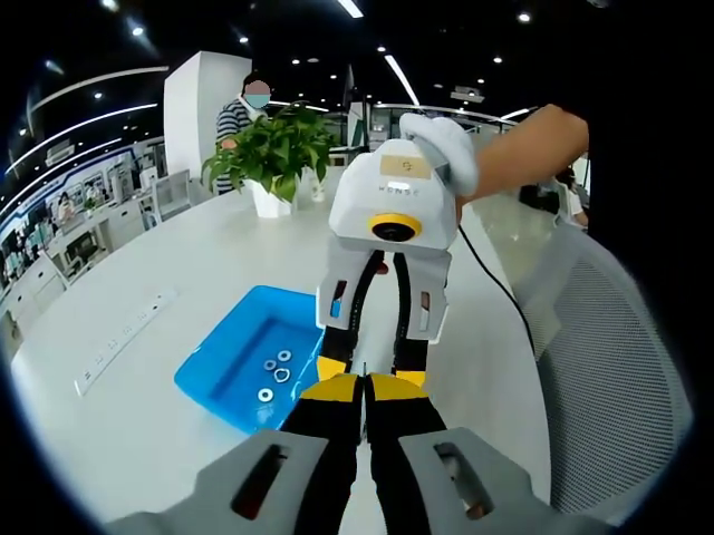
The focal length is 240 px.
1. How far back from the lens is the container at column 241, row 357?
In this image, the depth of the container at column 241, row 357 is roughly 23.7cm.
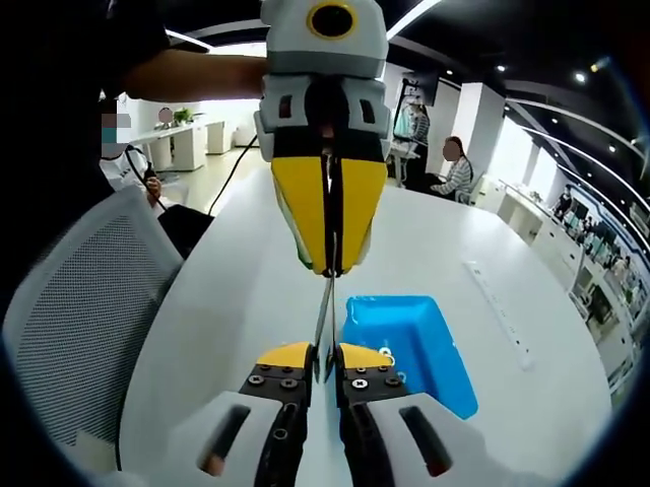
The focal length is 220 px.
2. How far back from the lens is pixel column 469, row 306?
In this image, the depth of pixel column 469, row 306 is roughly 32.0cm.
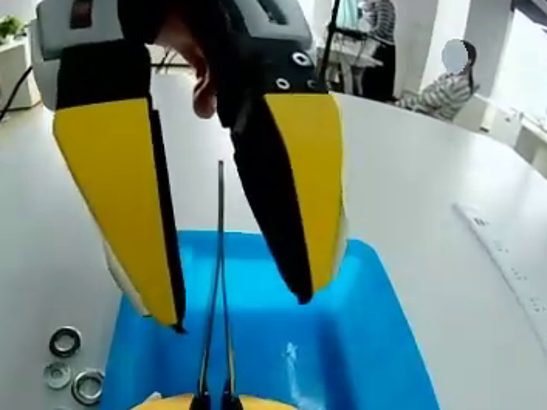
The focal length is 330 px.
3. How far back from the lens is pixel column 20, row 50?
In this image, the depth of pixel column 20, row 50 is roughly 219.2cm.
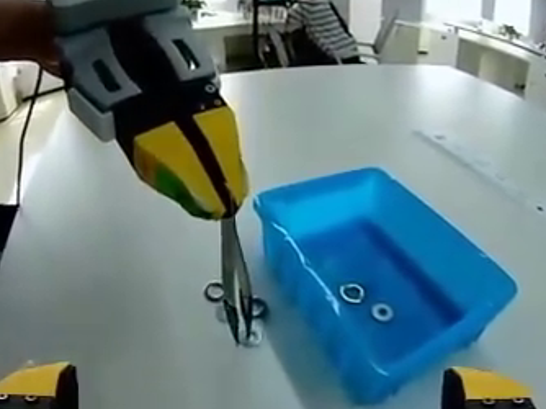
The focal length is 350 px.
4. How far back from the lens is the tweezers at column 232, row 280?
In this image, the depth of the tweezers at column 232, row 280 is roughly 16.8cm.
